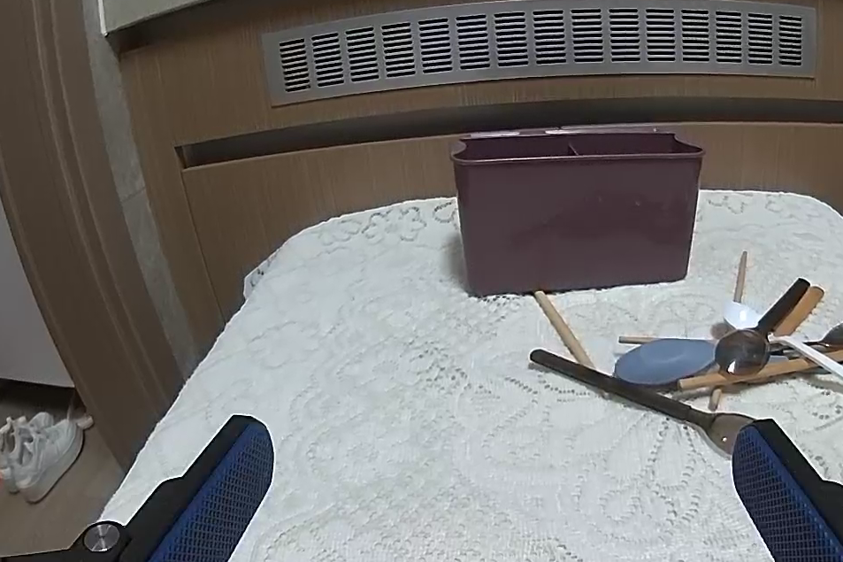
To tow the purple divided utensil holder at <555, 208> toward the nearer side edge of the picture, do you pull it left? no
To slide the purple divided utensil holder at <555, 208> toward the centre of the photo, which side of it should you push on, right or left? right
